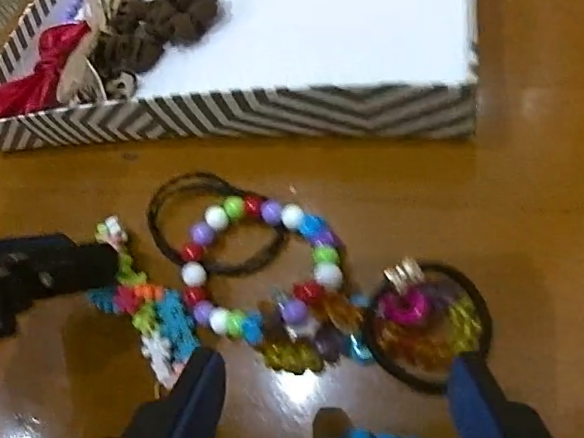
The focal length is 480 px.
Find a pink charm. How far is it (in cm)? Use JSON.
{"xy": [406, 309], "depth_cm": 15.7}
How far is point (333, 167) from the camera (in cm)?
20.5
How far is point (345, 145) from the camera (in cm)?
20.8
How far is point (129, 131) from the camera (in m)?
0.23
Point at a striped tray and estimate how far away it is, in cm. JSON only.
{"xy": [423, 103], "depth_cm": 17.5}
